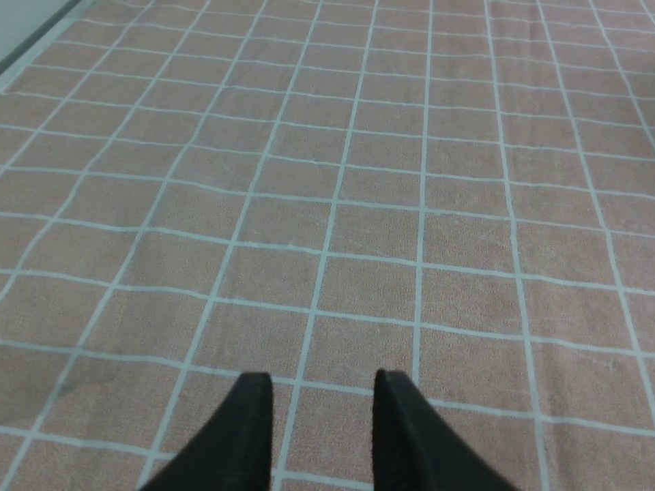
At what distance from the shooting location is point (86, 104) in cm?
41.2

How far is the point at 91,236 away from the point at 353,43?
0.925 feet

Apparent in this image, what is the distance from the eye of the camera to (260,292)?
0.965 ft

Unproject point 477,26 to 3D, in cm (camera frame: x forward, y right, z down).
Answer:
(53.2, 12.6, -18.6)

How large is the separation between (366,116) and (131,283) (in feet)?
0.666

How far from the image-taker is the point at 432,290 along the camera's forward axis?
0.990ft

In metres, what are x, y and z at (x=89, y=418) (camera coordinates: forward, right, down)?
(0.239, -0.094, 0.068)

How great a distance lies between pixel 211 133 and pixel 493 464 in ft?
0.854

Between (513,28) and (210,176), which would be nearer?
(210,176)

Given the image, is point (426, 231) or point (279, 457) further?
point (426, 231)

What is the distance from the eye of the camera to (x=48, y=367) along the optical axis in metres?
0.256

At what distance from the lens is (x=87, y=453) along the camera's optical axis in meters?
0.228

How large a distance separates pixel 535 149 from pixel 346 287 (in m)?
0.176

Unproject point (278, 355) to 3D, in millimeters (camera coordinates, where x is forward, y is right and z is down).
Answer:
(267, -22, 48)

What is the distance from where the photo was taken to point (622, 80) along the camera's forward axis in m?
0.472

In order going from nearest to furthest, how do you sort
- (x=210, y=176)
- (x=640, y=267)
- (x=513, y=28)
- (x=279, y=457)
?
(x=279, y=457) < (x=640, y=267) < (x=210, y=176) < (x=513, y=28)

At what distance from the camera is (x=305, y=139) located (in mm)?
394

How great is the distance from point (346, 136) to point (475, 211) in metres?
0.102

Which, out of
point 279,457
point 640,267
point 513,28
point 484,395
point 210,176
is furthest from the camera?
point 513,28

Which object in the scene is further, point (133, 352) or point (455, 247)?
point (455, 247)

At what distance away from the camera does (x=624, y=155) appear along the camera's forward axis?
1.300 ft

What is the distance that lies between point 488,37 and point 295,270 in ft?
1.039

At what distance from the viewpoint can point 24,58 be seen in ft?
1.491
